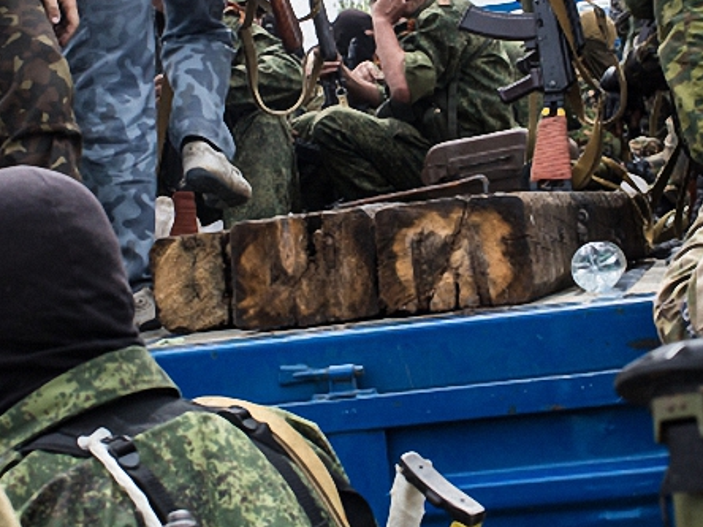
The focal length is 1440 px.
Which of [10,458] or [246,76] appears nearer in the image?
[10,458]

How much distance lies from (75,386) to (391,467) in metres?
1.21

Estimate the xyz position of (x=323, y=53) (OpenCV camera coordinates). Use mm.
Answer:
(-121, -911, 6185)

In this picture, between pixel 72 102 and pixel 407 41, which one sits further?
pixel 407 41

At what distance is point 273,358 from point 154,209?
1.55 metres

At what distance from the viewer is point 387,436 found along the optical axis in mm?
3139

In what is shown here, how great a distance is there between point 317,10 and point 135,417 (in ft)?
13.8

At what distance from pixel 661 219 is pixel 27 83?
2.30 meters

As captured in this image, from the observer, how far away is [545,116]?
4919 mm

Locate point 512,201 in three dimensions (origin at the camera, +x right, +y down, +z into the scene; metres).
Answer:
(0.37, -0.14, 3.36)

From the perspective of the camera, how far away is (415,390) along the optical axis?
3.11 metres

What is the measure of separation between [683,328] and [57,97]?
2.32 metres

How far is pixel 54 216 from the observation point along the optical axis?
2.07 m

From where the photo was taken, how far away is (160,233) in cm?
494

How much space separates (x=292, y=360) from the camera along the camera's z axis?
3240 mm

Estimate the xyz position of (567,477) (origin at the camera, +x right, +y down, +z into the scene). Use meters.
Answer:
(0.45, 0.44, 2.99)

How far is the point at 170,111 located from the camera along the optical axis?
5.16 metres

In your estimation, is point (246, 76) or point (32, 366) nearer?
point (32, 366)

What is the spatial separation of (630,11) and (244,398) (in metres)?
3.02

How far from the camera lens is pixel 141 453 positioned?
6.44ft

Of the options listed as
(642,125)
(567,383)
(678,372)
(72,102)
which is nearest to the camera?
(678,372)

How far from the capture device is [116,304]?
2.11m

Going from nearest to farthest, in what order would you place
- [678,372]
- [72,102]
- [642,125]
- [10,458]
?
1. [678,372]
2. [10,458]
3. [72,102]
4. [642,125]
